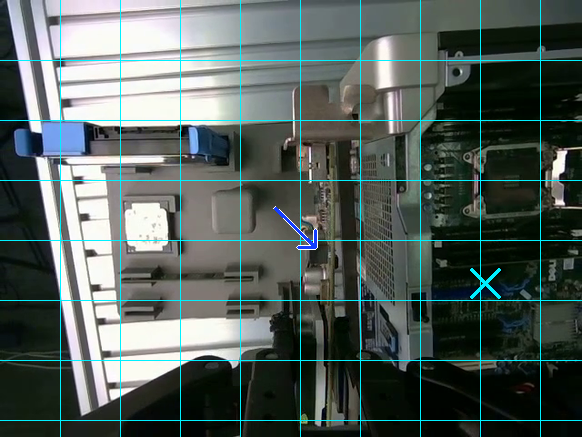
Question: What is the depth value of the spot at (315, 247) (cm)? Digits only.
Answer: 15.5

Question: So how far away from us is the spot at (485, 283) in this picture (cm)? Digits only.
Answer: 38.5

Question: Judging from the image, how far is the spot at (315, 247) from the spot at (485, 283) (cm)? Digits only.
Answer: 31.0

